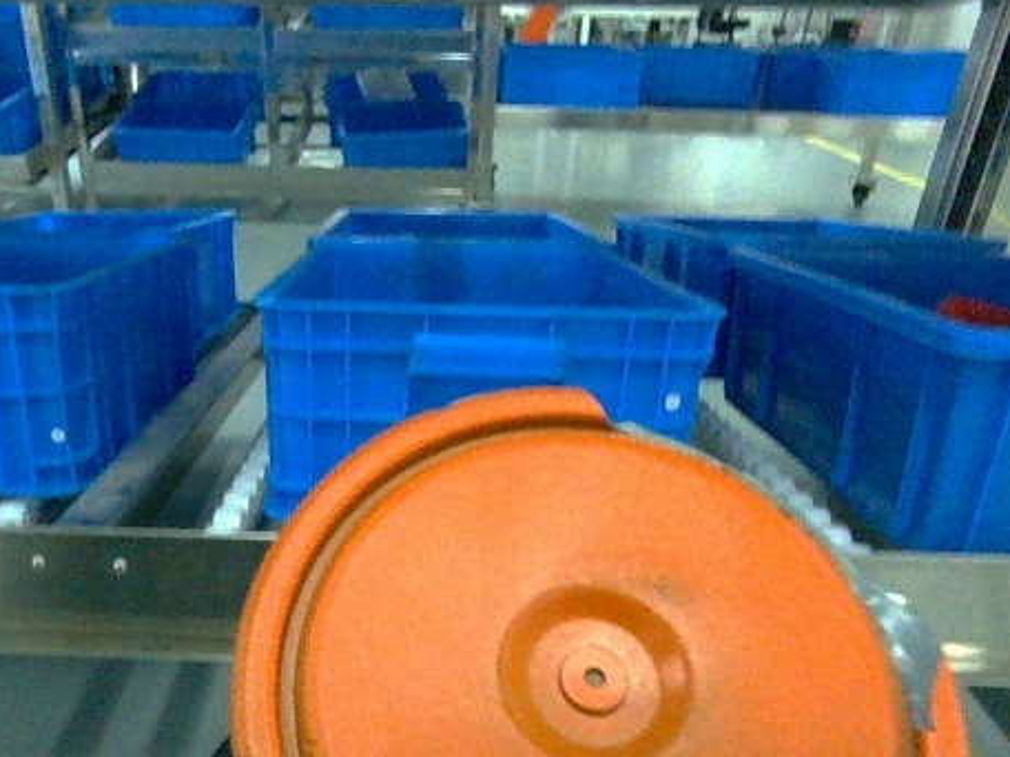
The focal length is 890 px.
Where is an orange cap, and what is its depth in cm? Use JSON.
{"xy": [499, 629], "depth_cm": 6.7}
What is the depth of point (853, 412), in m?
0.710
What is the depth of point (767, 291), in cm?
87.8
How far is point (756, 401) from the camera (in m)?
0.905
